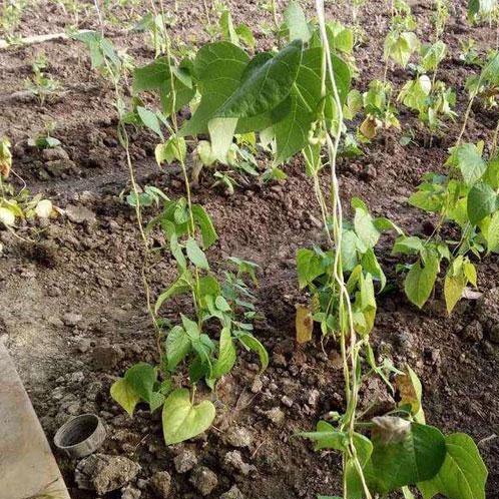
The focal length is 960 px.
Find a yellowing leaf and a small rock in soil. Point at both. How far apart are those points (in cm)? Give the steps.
Yellowing leaf: pixel (184, 417), depth: about 111.8 cm
Small rock in soil: pixel (105, 472), depth: about 111.0 cm
Gap across the image: about 11.1 cm
Depth gap = 111.8 - 111.0 = 0.8 cm
Straight-line distance = sqrt(gap across the image^2 + depth gap^2) = sqrt(11.1^2 + 0.8^2) = 11.1 cm
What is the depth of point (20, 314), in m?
1.38
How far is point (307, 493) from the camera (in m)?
1.13
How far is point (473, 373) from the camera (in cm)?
129.3
